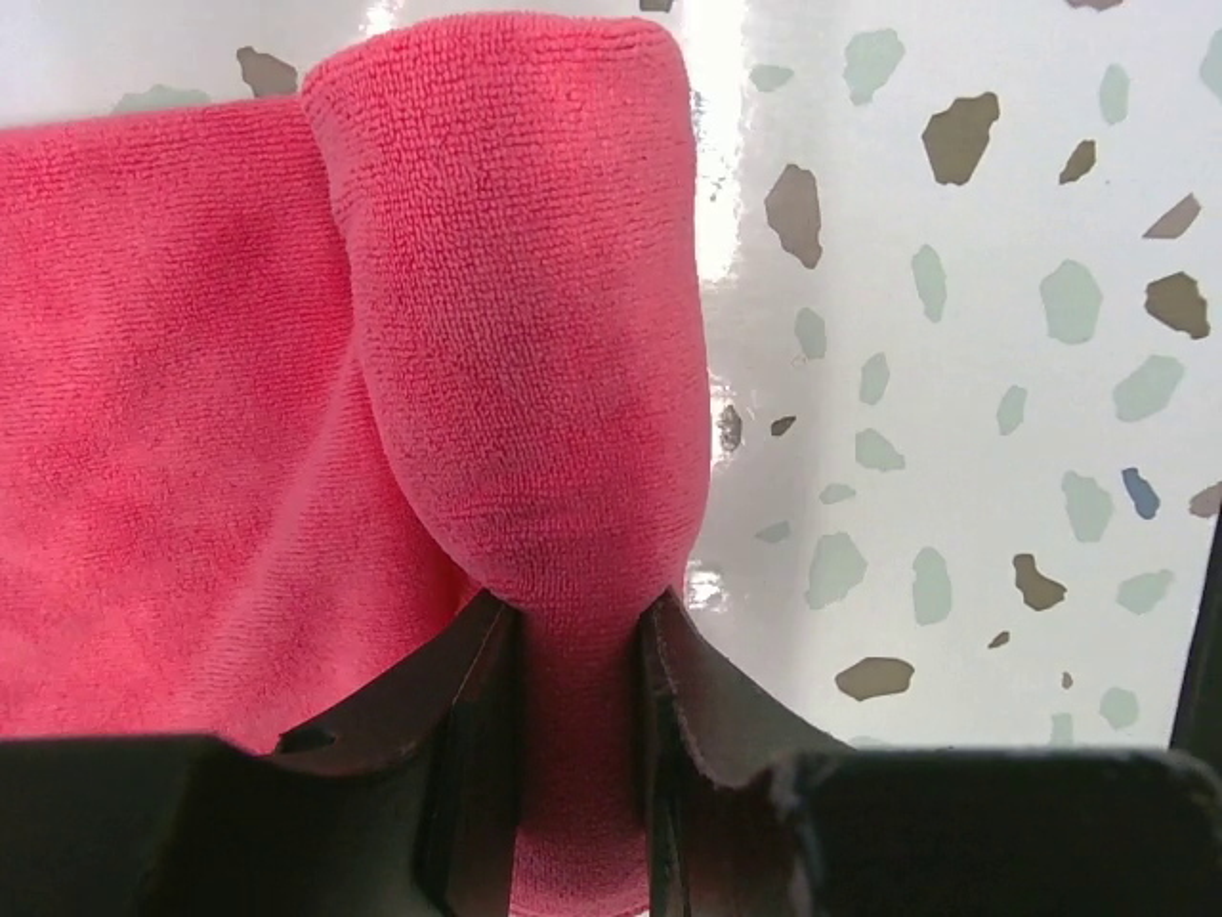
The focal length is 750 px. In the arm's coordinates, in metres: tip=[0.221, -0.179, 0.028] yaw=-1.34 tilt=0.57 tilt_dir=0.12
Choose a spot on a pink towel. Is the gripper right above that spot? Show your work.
Pink towel: at (239, 262)
Going straight down, the gripper lands at: (582, 587)
Gap right in the image ≈ -0.063 m
Gap up in the image ≈ 0.062 m
Image right, in the arm's axes = (cos(yaw), sin(yaw)) = (cos(-1.34), sin(-1.34)) = (0.229, -0.973)
Image up, in the arm's axes = (-sin(yaw), cos(yaw)) = (0.973, 0.229)
Move = gap right · image right + gap up · image up = -0.063 · (0.229, -0.973) + 0.062 · (0.973, 0.229) = (0.046, 0.075) m
New position = tip + move = (0.221, -0.179) + (0.046, 0.075) = (0.267, -0.104) m
Length of the move = √(0.046² + 0.075²) = 0.088 m
Lined up (within 0.02 m)? 0.088 ≥ 0.02, so no
